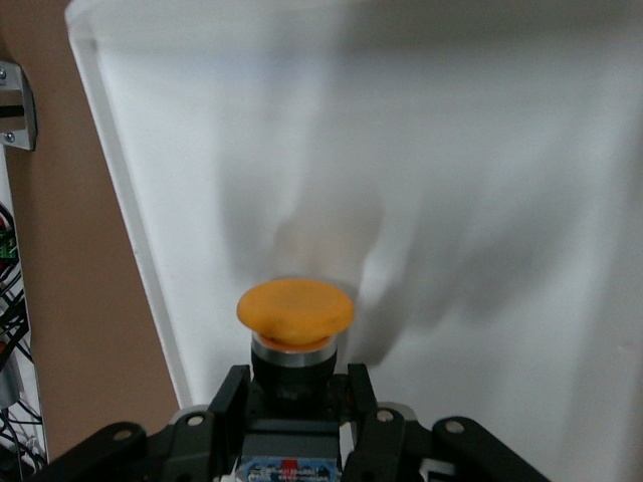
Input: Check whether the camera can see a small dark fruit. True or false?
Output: False
Input: Which object lies further away from the lens, point (103, 373) or point (164, 146)?
Output: Point (103, 373)
Input: Where along the depth axis is point (167, 420), counting from the camera in cm?
Output: About 44.8 cm
